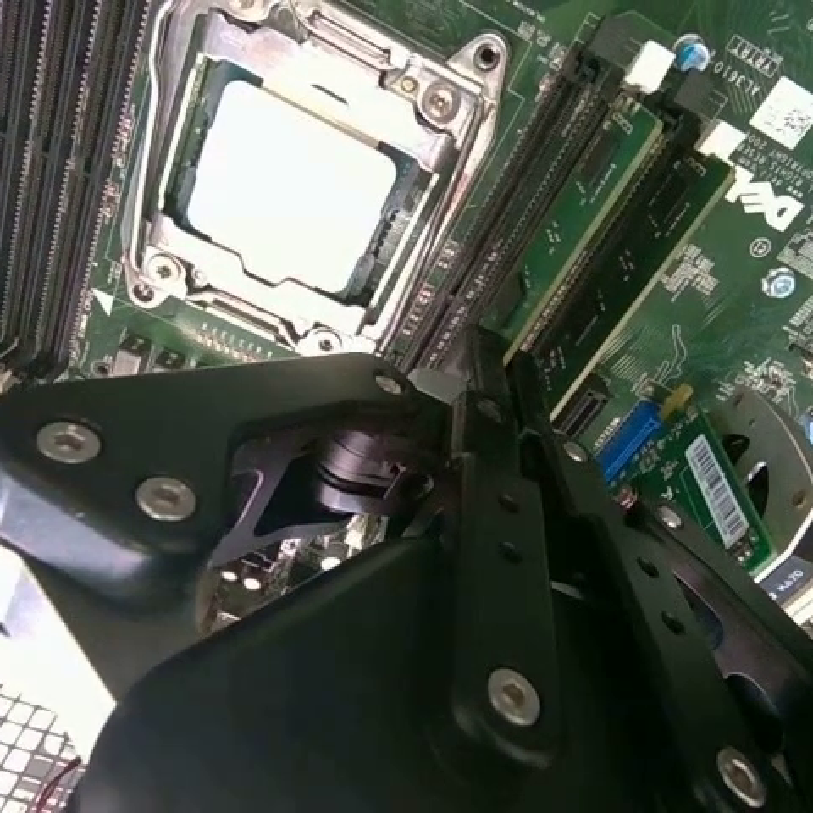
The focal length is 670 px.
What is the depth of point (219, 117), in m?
0.15
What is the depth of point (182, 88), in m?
0.15
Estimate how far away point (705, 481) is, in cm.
15.7
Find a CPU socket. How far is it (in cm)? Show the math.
Pixel: (320, 151)
Edges: (156, 138), (460, 207)
Span in the image = √((460 − 156)² + (207 − 138)²) = 312 px
Real span ≈ 7.4 cm
Distance = focal length × real span ÷ span in the image = 670 × 7.4 ÷ 312 = 15.9 cm
